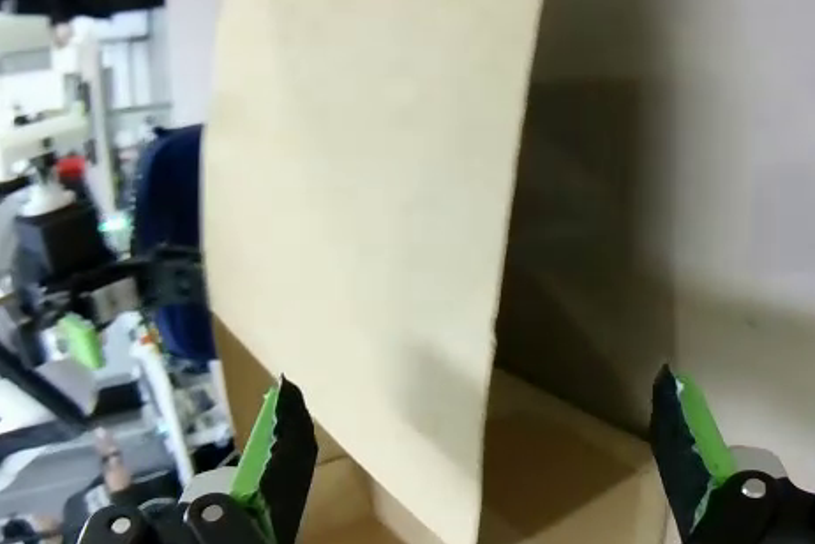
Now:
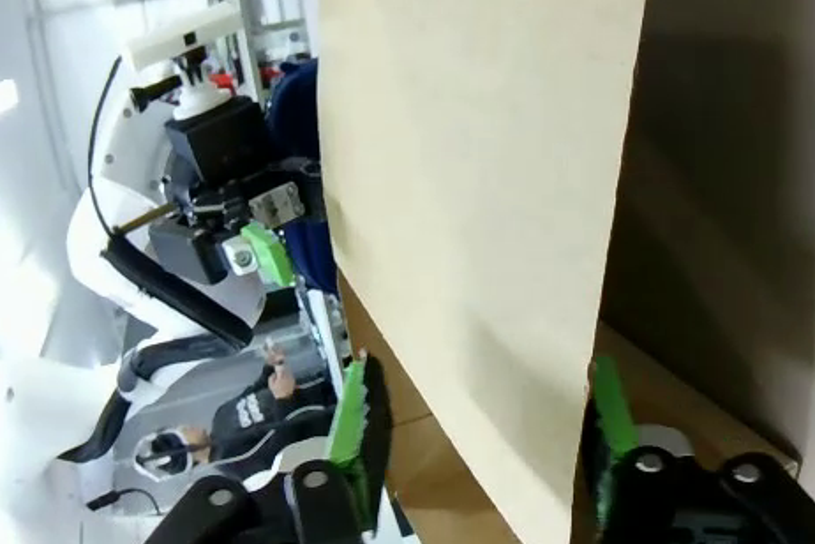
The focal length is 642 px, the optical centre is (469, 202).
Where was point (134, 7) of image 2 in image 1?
out of view
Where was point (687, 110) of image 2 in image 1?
[557, 151]
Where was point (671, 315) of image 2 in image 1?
[544, 342]
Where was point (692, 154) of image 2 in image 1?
[561, 190]
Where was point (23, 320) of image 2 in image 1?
out of view
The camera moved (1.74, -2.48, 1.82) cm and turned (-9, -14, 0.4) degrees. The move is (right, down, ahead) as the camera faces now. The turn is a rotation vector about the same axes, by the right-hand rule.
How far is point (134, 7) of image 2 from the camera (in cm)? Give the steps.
In image 1: out of view, so can't triangulate
Estimated depth ~ 486.7 cm
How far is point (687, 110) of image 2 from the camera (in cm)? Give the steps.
In image 1: (557, 151)
Lens distortion: too large to triangulate
Estimated depth ~ 19.0 cm
